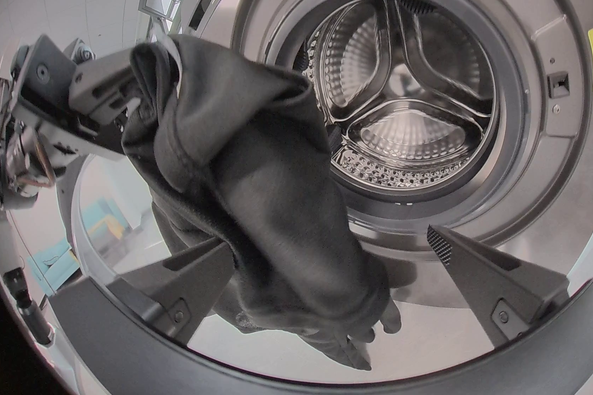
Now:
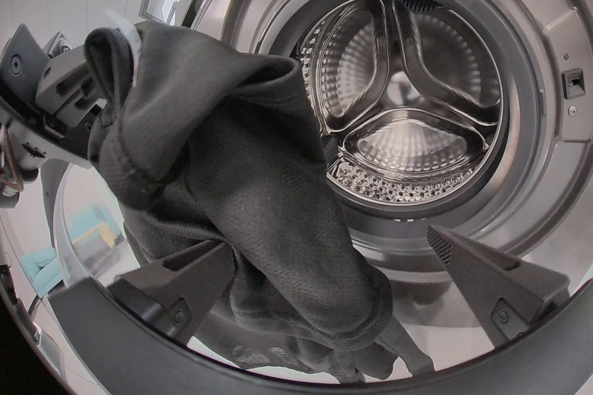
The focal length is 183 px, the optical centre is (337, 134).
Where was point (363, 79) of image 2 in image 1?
[366, 70]
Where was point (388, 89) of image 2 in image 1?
[390, 80]
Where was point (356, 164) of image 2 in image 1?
[359, 152]
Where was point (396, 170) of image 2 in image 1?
[398, 158]
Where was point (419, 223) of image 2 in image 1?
[417, 207]
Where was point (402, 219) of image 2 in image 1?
[402, 202]
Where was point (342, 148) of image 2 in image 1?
[345, 137]
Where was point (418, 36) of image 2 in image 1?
[419, 29]
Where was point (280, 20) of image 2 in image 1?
[290, 22]
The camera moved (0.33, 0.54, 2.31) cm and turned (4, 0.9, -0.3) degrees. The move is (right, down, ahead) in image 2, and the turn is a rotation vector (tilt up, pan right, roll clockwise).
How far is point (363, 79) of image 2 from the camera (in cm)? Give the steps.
Match in image 1: (366, 70)
Lens distortion: small
Corrected for the turn = (366, 70) rotated by (-4, -0.9, 0.3) degrees = (363, 84)
Parallax in y = 84 - 79 = 5 px, too small to triangulate
Estimated depth ≈ 45.0 cm
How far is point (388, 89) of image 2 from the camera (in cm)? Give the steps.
Match in image 1: (390, 80)
Lens distortion: small
Corrected for the turn = (390, 80) rotated by (-4, -0.9, 0.3) degrees = (386, 94)
Parallax in y = 94 - 89 = 5 px, too small to triangulate
Estimated depth ≈ 41.8 cm
